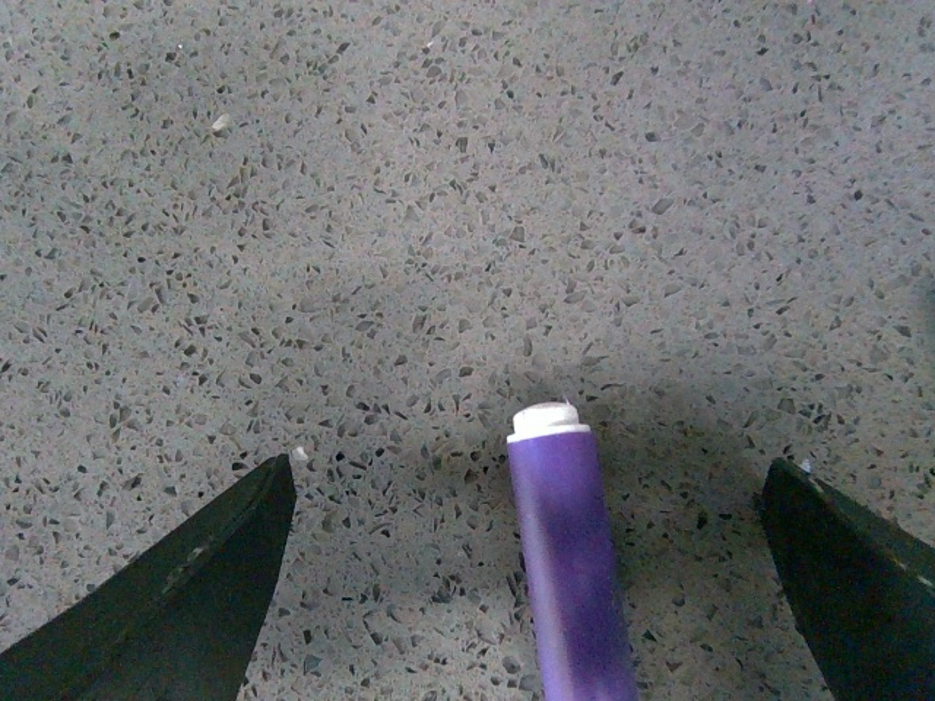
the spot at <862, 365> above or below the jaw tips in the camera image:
above
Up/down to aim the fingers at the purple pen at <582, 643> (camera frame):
down
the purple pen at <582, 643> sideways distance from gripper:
right 0.010 meters
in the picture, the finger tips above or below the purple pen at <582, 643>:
above
